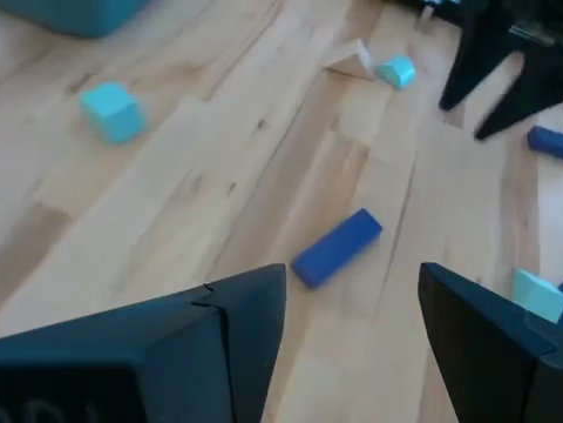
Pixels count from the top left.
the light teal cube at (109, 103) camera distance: 286 millimeters
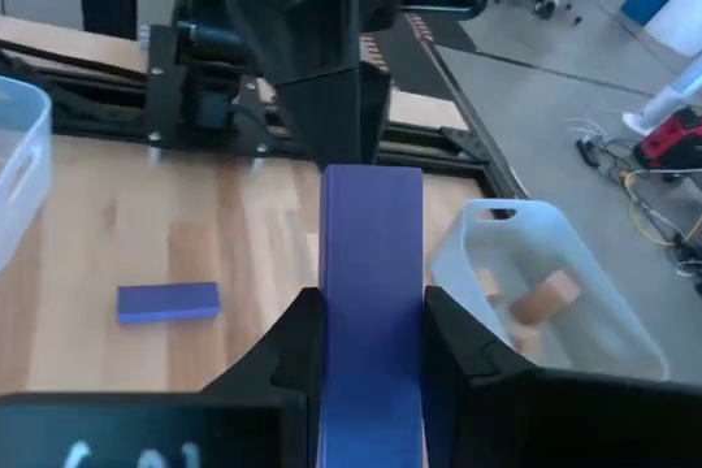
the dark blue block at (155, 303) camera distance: 320 millimeters
